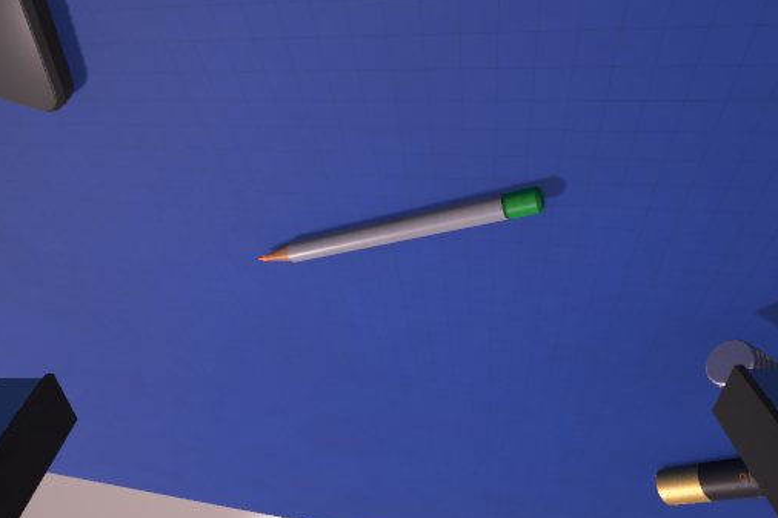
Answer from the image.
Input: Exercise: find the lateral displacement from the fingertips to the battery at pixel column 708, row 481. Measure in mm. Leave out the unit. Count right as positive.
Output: 152
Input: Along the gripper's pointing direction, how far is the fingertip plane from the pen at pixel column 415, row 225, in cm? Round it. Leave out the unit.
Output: 9
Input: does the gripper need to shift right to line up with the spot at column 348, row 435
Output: No.
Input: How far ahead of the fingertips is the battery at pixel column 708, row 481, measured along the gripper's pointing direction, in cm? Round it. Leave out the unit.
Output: 10
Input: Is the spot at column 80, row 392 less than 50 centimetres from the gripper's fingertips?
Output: Yes.
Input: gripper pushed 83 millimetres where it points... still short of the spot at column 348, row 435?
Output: Yes.
